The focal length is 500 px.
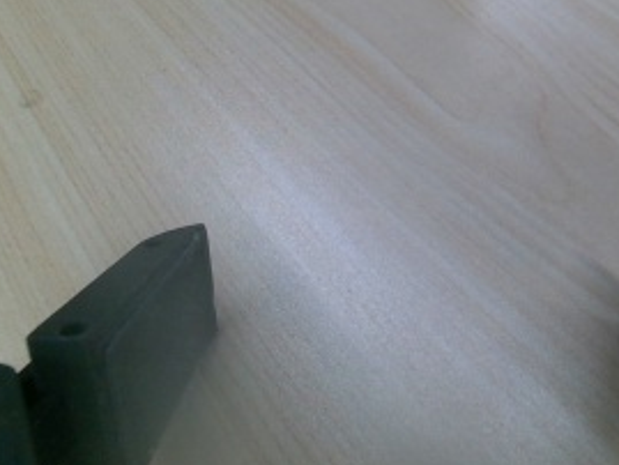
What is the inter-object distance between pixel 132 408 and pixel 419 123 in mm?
90

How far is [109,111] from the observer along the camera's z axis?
137mm

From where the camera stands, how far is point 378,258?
10.8 cm

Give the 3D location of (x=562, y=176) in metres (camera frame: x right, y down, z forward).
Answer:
(0.060, -0.013, 0.111)

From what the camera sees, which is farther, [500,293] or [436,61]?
[436,61]

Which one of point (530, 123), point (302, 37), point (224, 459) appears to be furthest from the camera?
point (302, 37)

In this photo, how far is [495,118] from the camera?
0.396 feet

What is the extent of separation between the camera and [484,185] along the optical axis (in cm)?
11.3

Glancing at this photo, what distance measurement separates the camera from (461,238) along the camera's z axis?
0.352ft

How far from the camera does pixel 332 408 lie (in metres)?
0.10

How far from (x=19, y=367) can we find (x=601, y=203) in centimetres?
12.6

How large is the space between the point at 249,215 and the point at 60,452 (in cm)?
6.1

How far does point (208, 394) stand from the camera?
0.329 feet

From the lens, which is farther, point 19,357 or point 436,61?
point 436,61

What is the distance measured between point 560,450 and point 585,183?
5.9 cm

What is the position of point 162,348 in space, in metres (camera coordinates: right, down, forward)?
(-0.021, 0.017, 0.076)

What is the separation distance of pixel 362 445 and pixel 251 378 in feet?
0.08

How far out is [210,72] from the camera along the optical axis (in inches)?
5.48

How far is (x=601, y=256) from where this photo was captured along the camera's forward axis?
0.10 metres

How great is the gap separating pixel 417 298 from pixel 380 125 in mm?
46

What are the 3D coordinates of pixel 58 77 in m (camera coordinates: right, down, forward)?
(-0.067, -0.042, 0.145)

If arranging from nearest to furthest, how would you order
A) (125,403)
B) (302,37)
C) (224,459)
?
(125,403), (224,459), (302,37)
